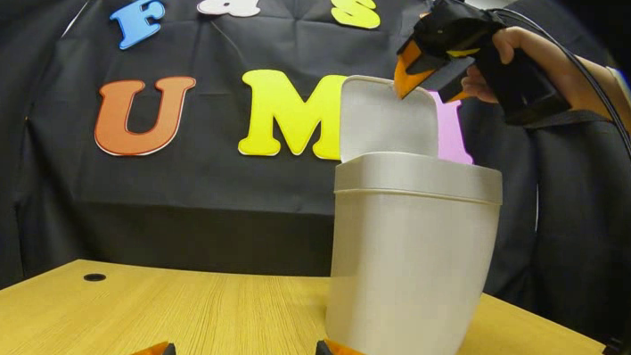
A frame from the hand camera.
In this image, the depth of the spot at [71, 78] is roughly 598 mm.
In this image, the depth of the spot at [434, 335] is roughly 269 mm.
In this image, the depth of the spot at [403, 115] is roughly 481 mm.
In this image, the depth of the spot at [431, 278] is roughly 271 mm.
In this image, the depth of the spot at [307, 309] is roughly 449 mm.
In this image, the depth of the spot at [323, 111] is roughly 787 mm.
